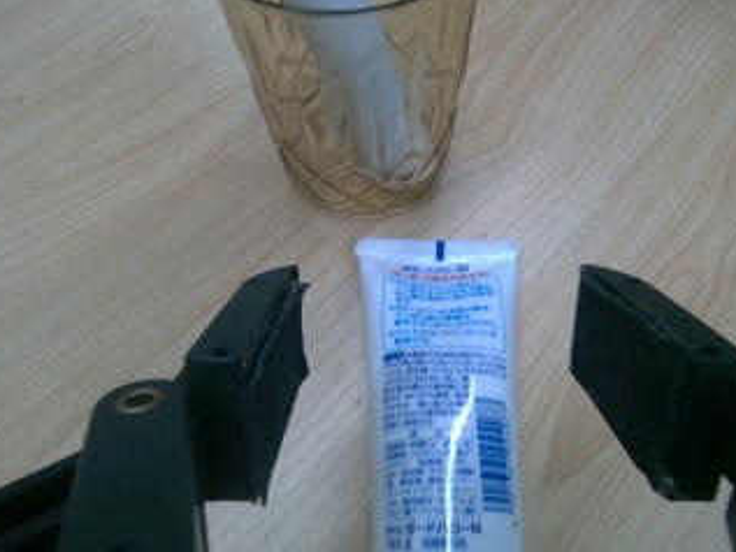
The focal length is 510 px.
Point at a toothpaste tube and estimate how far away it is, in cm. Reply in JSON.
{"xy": [437, 284], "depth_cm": 18.5}
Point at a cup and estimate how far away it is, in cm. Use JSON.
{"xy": [356, 59], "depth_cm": 14.1}
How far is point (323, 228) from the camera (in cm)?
20.7
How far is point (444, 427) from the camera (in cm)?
14.6
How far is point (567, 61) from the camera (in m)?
0.243
